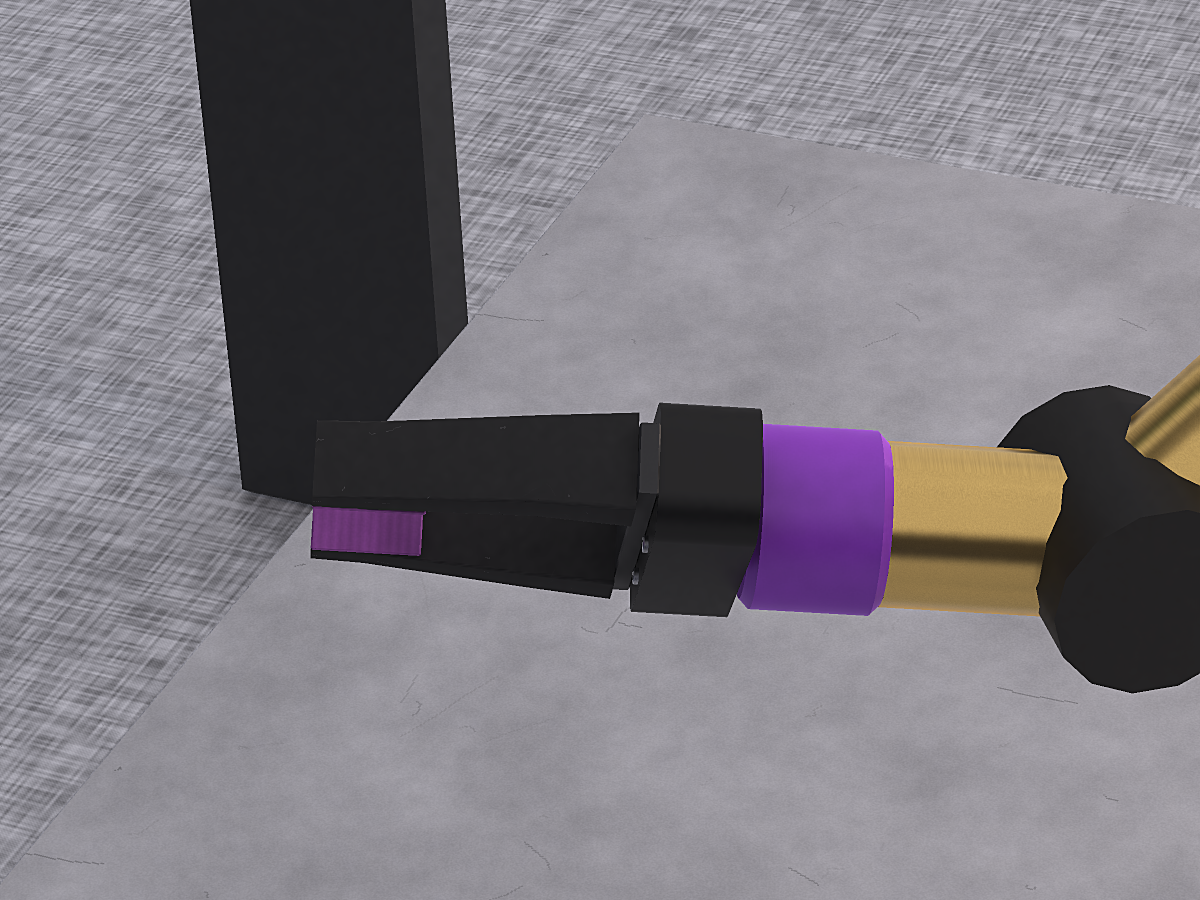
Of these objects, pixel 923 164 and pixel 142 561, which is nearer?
pixel 923 164

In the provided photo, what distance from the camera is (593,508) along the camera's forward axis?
117.2 cm

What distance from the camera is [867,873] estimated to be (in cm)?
145.0

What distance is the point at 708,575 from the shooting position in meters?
1.210

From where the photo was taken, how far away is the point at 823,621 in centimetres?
157.4

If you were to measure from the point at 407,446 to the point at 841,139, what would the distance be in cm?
205.5

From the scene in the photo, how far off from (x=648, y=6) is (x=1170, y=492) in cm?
224.8

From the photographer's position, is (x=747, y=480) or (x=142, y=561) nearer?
(x=747, y=480)

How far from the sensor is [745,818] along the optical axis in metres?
1.478

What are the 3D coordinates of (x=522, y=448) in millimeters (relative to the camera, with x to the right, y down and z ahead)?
(-22, 0, 1177)

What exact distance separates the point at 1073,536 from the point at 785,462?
0.276 ft

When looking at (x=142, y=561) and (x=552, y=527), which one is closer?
(x=552, y=527)

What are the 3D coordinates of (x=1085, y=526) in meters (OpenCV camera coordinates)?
(0.137, 0.022, 1.191)

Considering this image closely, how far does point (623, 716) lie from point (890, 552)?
1.128ft

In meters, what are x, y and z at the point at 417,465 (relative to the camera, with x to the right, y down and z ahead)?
(-0.051, 0.004, 1.180)

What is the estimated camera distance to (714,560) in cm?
119.4

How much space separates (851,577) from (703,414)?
67mm

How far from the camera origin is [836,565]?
119.9cm

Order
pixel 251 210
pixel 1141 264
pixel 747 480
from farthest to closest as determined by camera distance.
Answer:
1. pixel 251 210
2. pixel 1141 264
3. pixel 747 480

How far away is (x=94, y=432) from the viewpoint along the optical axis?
291.2cm

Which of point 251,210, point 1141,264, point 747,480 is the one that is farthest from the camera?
point 251,210

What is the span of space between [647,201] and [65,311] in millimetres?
1275

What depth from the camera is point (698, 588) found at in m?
1.223
